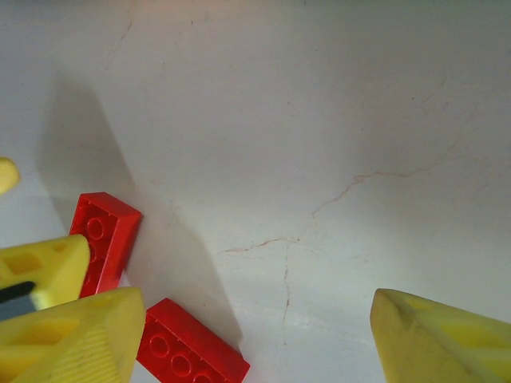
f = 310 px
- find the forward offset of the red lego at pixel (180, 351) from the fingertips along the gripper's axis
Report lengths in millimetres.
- 44 mm.
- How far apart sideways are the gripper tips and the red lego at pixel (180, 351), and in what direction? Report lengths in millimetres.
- 42 mm to the left.
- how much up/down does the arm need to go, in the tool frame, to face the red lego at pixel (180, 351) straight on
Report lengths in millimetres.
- 83 mm down.
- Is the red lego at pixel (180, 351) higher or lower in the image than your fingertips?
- Lower.
